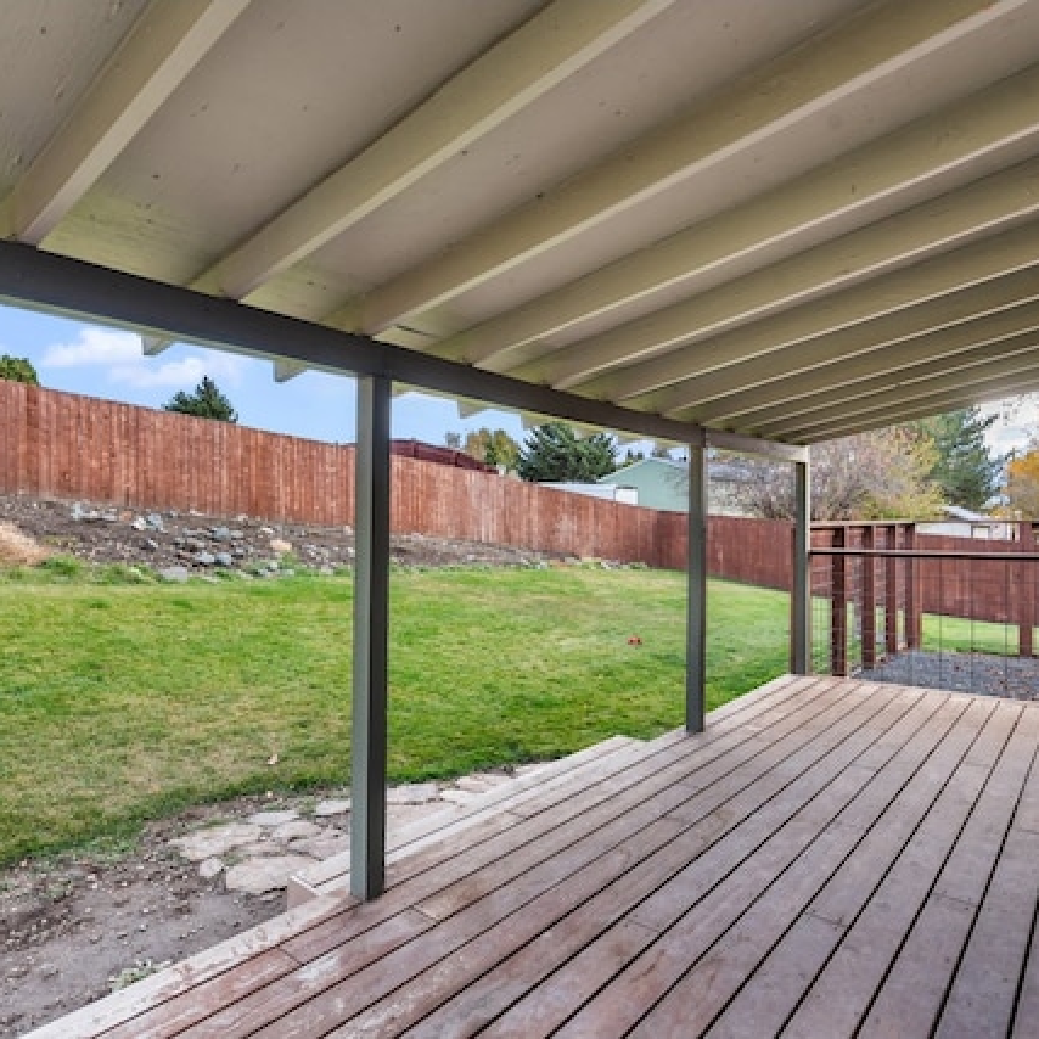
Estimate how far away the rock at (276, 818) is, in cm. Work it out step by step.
Opposite edges: (246, 819), (300, 818)
Physical size ≈ 28.4 cm
Size in pixels = √((300 − 246)² + (819 − 818)²) = 54 px
Focal length ≈ 690 px
Distance from the camera = focal length × physical size / size in pixels = 690 × 28.4 / 54 = 362.9 cm
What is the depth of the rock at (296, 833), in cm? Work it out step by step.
Opposite edges: (270, 837), (319, 826)
Physical size ≈ 26.3 cm
Size in pixels = √((319 − 270)² + (837 − 826)²) = 50 px
Distance from the camera = focal length × physical size / size in pixels = 690 × 26.3 / 50 = 362.9 cm
